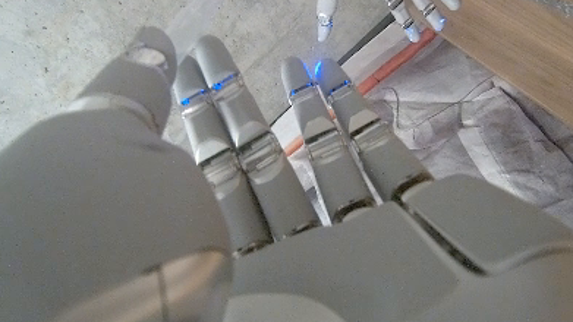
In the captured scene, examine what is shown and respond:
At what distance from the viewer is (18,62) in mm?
742

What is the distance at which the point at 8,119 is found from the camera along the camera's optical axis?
81.7 centimetres

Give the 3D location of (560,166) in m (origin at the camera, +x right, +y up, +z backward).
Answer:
(0.439, -0.007, -0.512)

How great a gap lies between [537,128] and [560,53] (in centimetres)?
18.3

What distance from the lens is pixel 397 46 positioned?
83.4 centimetres

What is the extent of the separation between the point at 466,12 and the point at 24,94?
96.8 centimetres

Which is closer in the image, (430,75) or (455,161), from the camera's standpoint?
(455,161)

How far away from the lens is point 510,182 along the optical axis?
546mm

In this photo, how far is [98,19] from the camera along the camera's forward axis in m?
0.730

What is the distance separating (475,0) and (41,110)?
0.967 m

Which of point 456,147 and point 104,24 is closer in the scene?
point 456,147

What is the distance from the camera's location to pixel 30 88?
78.4 cm

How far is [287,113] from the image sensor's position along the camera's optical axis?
99.5cm

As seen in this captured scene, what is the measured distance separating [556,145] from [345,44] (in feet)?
1.868

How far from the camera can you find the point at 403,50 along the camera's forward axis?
2.668 feet

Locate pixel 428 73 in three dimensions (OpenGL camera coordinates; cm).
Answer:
(32.8, 18.6, -73.9)

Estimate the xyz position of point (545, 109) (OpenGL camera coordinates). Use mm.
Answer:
(447, 83, -549)

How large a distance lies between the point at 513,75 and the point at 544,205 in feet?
0.700

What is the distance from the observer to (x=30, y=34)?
2.342 feet

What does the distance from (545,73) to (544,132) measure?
11.7 cm
